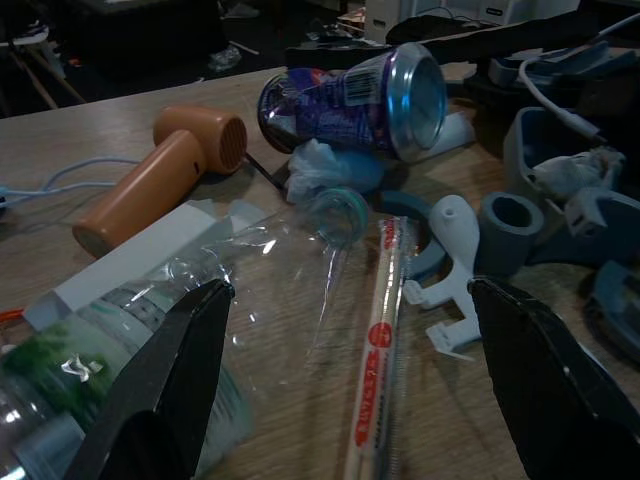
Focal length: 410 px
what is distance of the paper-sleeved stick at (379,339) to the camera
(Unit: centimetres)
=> The camera is separated from the paper-sleeved stick at (379,339) by 17 cm.
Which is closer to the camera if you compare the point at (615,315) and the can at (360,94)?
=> Comparing the point at (615,315) and the can at (360,94), the smaller distance from the camera belongs to the point at (615,315).
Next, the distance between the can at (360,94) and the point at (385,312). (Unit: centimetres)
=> The direct distance between the can at (360,94) and the point at (385,312) works out to 12 cm.
